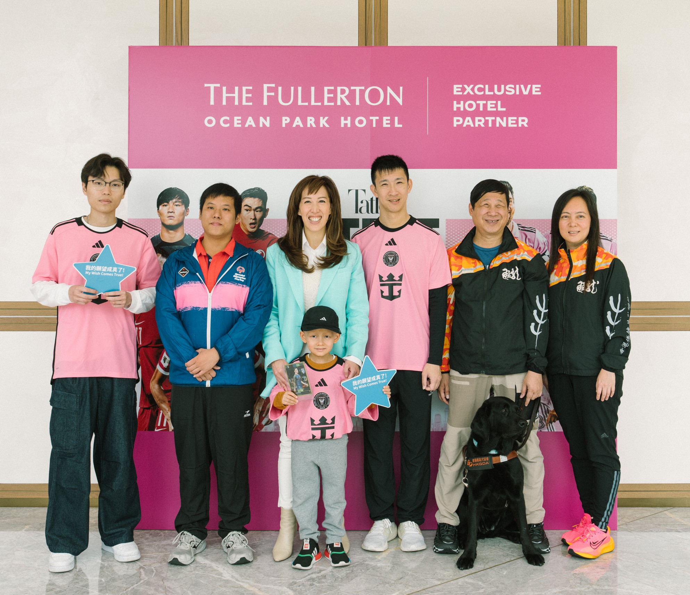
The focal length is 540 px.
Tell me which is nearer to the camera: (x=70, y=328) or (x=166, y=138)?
(x=70, y=328)

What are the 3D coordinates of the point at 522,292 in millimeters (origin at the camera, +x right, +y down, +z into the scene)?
(869, -25, 2635)

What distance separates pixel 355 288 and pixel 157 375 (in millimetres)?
1252

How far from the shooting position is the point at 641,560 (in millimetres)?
2537

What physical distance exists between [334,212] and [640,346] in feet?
6.95

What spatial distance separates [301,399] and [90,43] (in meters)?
2.63

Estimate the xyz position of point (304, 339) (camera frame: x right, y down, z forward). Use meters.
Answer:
(-0.18, 0.19, 2.45)

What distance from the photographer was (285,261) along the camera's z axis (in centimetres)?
261

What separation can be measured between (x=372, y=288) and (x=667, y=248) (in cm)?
197

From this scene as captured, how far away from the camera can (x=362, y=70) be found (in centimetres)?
297

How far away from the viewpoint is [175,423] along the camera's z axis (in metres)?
2.52

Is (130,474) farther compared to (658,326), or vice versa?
(658,326)

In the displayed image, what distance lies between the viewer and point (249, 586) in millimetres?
2260

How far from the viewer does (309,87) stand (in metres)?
2.98

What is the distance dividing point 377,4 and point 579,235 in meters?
1.86

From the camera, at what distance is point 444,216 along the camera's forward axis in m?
3.00

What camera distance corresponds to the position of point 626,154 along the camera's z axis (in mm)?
3320

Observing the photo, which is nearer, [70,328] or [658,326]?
[70,328]

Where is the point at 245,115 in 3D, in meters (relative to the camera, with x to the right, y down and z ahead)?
(-0.55, -1.01, 2.98)

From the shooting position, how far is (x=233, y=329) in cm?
244

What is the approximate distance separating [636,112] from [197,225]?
2.74 meters
